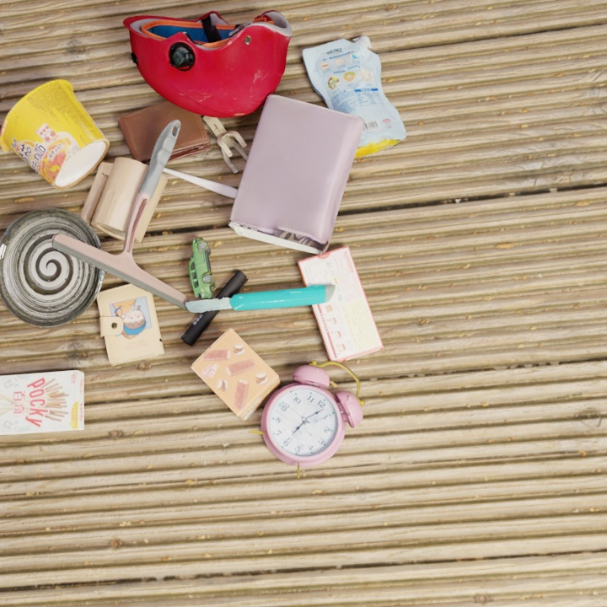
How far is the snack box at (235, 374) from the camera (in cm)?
106.3
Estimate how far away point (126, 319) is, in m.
1.123
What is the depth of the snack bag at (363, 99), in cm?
116.2
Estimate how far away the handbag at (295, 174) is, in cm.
110.3
